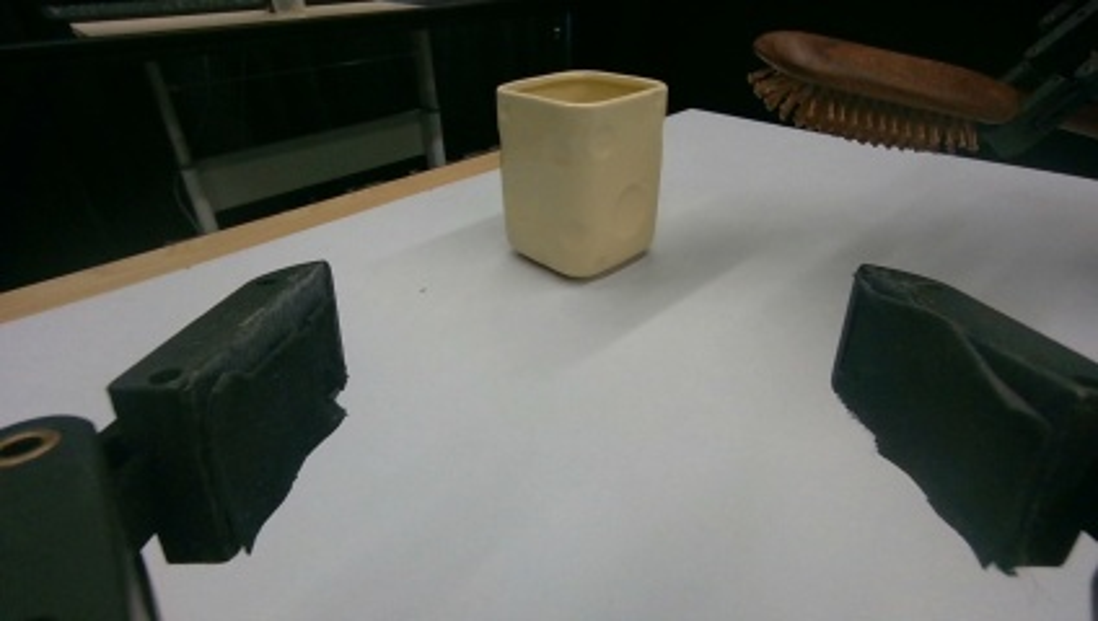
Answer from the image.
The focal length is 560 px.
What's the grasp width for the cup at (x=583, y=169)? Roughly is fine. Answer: 98 millimeters
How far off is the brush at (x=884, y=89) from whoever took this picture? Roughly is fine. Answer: 289 millimeters
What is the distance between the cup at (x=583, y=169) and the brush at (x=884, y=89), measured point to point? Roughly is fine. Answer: 160 millimeters
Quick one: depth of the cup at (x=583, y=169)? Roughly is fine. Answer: 312 millimeters
